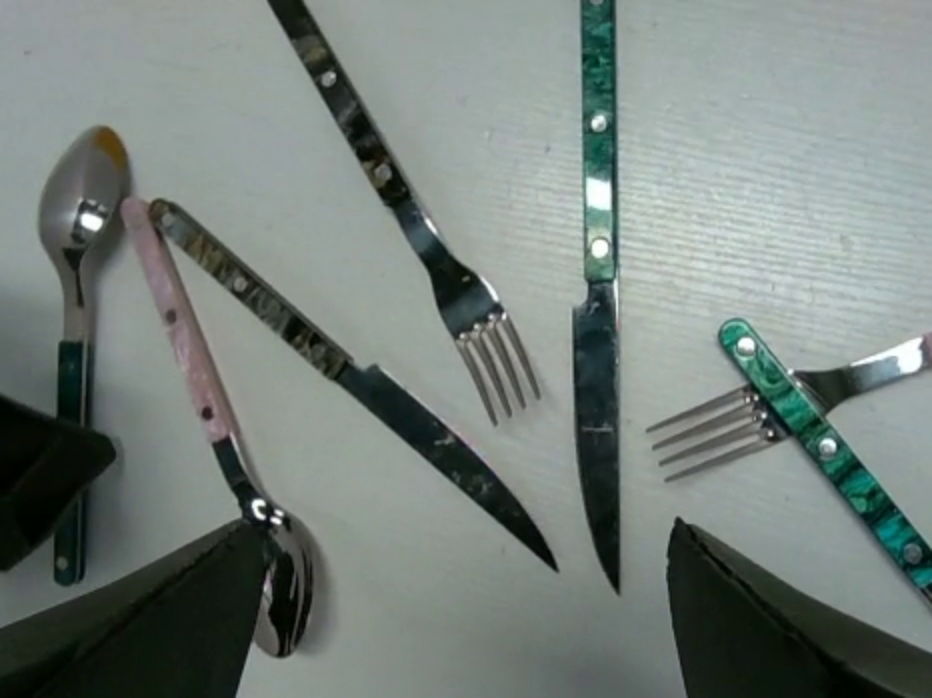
Operator: distance from fingertips to the pink spoon located at (209, 415)?
Options: 21.3 inches | 13.9 inches | 9.0 inches | 32.8 inches
Robot: 9.0 inches
Operator: Tell me how far the end effector's fingertips are from the teal knife located at (601, 285).
Options: 3.8 inches | 23.5 inches | 12.7 inches | 6.9 inches
Robot: 6.9 inches
Operator: What's the approach distance from the fingertips to the dark fork located at (389, 175)?
Options: 7.9 inches | 4.5 inches | 24.2 inches | 13.8 inches
Robot: 7.9 inches
Operator: What distance is the teal fork located at (847, 483) from the camera at?
Options: 5.0 inches | 23.5 inches | 2.3 inches | 10.9 inches
Robot: 10.9 inches
Operator: Is the dark knife located at (357, 385) to your left, gripper-wise?
Options: Yes | No
Robot: Yes
Operator: gap between jaw tips and the teal spoon located at (73, 303)?
Options: 11.4 inches | 8.0 inches
Robot: 11.4 inches
Operator: Distance the end effector must still advance to draw level with the dark knife located at (357, 385)?
Options: 5.8 inches | 2.7 inches
Robot: 5.8 inches
